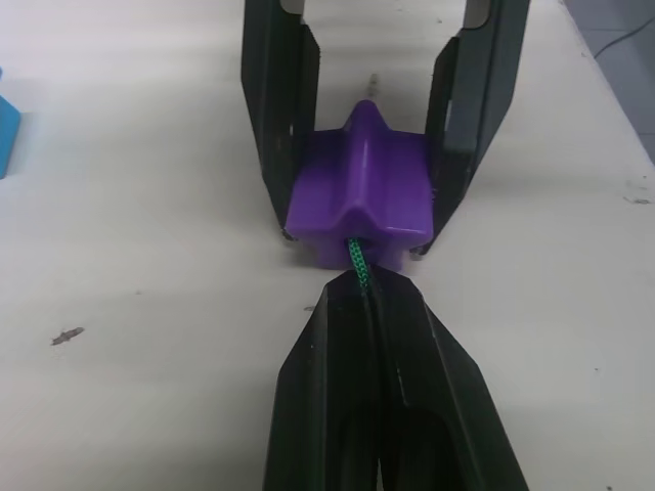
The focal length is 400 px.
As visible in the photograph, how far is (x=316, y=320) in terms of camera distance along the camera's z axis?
0.075m

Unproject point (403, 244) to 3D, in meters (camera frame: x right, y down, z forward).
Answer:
(0.017, 0.000, 0.088)

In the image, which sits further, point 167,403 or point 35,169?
point 35,169

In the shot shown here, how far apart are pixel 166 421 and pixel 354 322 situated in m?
0.049

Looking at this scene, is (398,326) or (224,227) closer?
(398,326)

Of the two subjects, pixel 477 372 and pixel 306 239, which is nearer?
pixel 477 372

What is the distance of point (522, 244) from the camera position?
105 millimetres

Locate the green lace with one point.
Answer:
[358,262]

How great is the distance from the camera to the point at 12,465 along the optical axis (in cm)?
8.5

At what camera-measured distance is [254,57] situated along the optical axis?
0.086 metres

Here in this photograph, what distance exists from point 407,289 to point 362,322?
0.017 m

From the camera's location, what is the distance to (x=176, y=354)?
94mm

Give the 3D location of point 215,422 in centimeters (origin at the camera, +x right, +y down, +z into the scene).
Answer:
(-2.4, 3.8, 8.3)

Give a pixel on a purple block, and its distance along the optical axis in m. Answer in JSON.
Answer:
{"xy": [358, 194], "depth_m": 0.082}

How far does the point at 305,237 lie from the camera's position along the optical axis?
3.55 inches

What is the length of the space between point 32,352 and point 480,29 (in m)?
0.126

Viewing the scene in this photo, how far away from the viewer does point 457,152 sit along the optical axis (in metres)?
0.086

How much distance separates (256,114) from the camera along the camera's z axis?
88mm

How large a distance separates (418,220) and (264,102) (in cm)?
4.2
